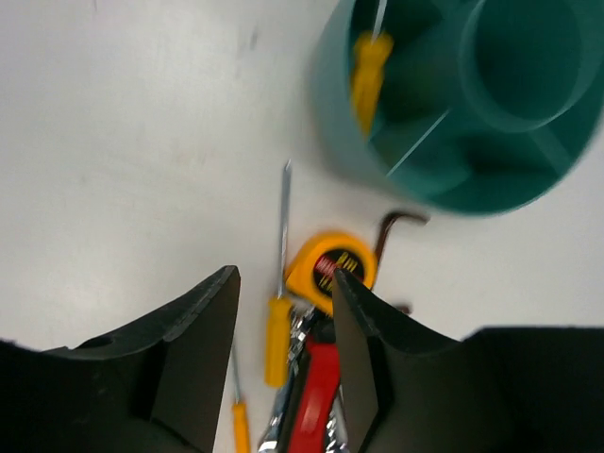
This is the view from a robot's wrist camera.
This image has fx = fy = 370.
Q: Along the line the hand is pointing, how far ahead of the fingertips does the orange-handled screwdriver at [370, 65] lie?
A: 9.0 cm or so.
Q: Verify: TCP axis passes within 2 cm of the orange-handled screwdriver at [370, 65].
A: No
Q: How much lateral travel brings the tool tip in line with the dark hex key at [384, 229]?
A: From here, 7.0 cm right.
Q: If the gripper moves 7 cm in the direction it points, is it still short of the dark hex key at [384, 229], or not?
A: Yes
